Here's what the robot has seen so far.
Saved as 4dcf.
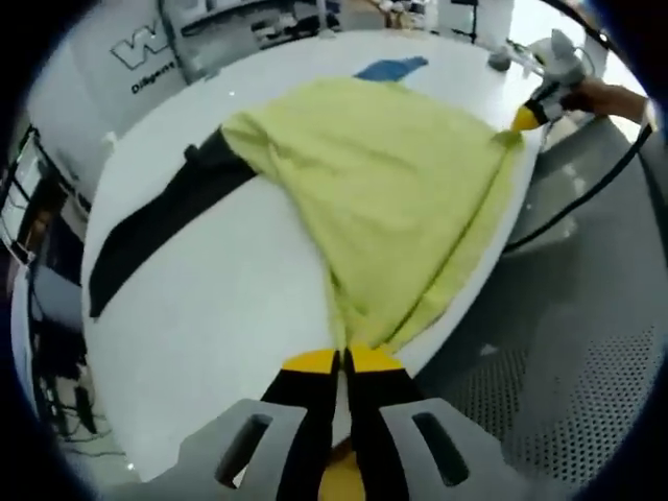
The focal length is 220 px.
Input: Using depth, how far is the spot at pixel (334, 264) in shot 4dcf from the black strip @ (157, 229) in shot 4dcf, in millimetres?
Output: 220 millimeters.
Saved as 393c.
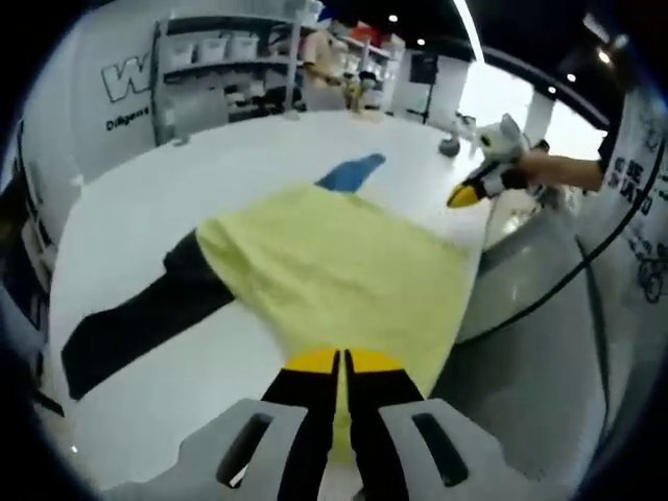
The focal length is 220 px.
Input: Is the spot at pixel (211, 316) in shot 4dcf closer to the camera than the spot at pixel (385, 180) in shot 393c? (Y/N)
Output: Y.
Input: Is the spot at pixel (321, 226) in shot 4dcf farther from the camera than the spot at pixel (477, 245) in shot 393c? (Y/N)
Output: N.
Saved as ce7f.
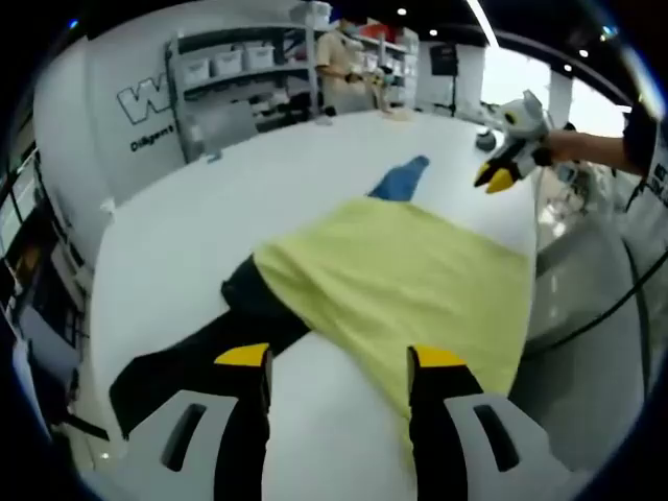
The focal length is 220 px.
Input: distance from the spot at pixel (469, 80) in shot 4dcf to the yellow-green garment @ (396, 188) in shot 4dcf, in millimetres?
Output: 496 millimeters.
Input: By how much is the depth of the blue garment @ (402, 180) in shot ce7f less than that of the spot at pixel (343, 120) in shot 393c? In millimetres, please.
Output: 677 millimeters.
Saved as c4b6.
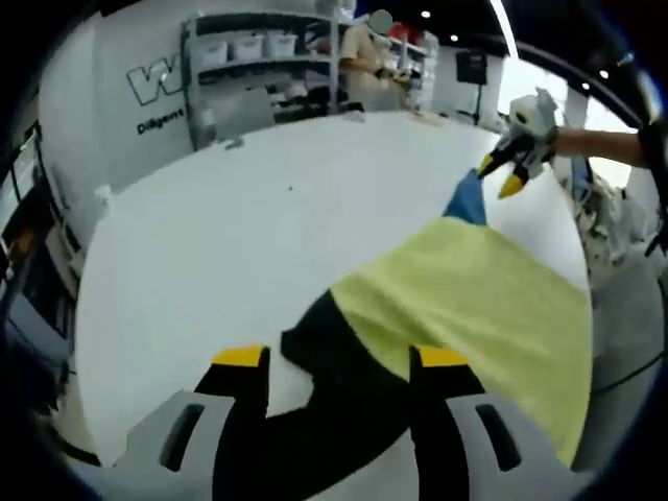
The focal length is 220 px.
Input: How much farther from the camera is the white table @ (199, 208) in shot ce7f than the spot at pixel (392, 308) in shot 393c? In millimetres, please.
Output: 210 millimeters.
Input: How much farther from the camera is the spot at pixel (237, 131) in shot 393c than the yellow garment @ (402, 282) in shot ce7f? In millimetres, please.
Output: 546 millimeters.
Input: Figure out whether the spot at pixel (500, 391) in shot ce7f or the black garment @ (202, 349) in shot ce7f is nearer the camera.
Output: The spot at pixel (500, 391) in shot ce7f.
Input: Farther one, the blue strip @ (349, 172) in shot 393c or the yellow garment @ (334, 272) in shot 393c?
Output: The blue strip.
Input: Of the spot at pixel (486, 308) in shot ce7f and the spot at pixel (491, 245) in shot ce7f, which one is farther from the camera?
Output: The spot at pixel (491, 245) in shot ce7f.
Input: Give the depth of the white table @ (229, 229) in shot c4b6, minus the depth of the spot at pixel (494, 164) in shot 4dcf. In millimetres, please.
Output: 109 millimeters.
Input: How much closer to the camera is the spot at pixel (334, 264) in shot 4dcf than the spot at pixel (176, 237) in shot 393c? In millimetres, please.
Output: 135 millimeters.
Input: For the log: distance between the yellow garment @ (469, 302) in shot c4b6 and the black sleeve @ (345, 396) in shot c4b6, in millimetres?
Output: 163 millimeters.
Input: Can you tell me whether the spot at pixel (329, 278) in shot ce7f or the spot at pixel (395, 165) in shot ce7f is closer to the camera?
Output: The spot at pixel (329, 278) in shot ce7f.
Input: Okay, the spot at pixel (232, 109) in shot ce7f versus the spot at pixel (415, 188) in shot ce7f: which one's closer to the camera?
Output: The spot at pixel (415, 188) in shot ce7f.
